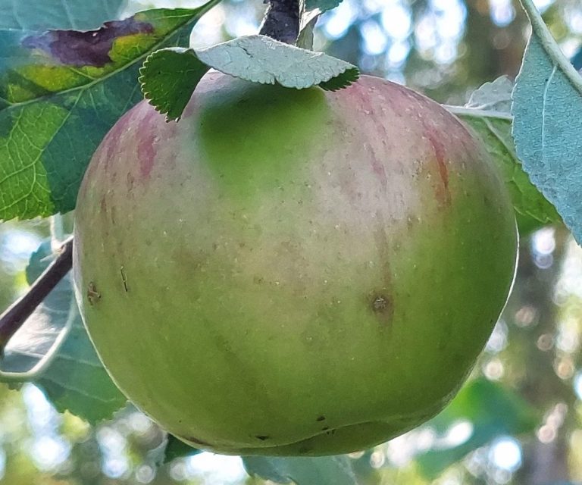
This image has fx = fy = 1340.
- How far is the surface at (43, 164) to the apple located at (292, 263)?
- 8.2 centimetres.
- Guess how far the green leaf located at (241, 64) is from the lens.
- 22.5 centimetres.
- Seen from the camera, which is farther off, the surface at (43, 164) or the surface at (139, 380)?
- The surface at (43, 164).
